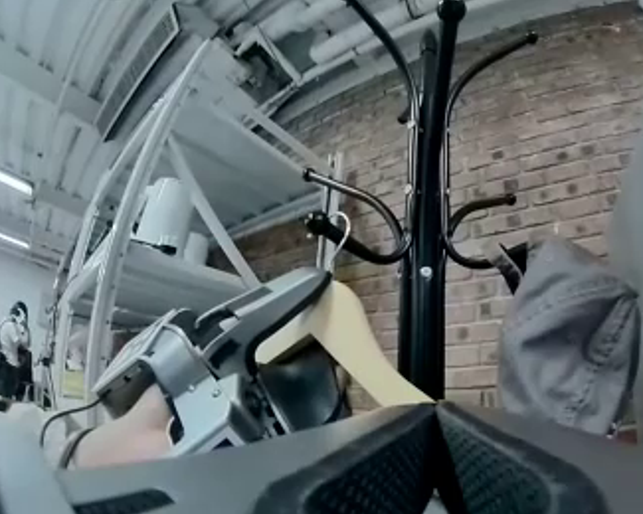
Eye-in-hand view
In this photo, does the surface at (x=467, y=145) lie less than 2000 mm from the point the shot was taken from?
yes

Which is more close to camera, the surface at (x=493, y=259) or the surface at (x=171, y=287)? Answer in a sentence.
Of the surface at (x=171, y=287) and the surface at (x=493, y=259), the one nearer the lens is the surface at (x=493, y=259).

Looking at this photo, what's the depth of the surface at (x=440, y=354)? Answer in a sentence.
Seen from the camera, the surface at (x=440, y=354) lies at a depth of 293 mm.

